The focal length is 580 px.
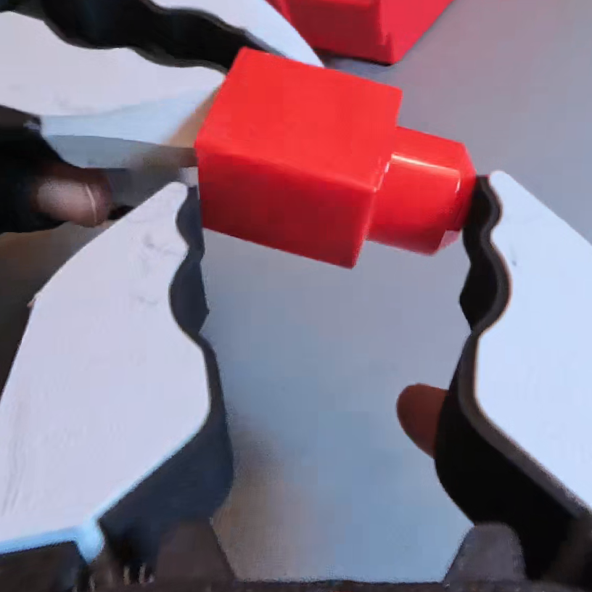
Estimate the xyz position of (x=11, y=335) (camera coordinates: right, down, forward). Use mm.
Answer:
(-41, 5, 90)

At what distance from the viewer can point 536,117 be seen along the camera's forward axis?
0.268 m

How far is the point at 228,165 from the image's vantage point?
4.59 inches

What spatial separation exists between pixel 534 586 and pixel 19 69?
0.141 meters

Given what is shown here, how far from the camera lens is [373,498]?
0.642 ft

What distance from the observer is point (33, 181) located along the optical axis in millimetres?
155

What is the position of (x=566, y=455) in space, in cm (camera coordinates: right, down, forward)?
(3.2, 1.8, 6.9)

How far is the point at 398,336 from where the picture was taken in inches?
8.84

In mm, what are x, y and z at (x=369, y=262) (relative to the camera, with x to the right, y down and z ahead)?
(33, -16, 248)

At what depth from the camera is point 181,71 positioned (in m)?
0.128

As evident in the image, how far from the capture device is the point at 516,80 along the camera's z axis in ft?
0.940

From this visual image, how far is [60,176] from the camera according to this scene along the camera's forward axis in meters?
0.156

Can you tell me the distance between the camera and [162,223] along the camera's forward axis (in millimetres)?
111
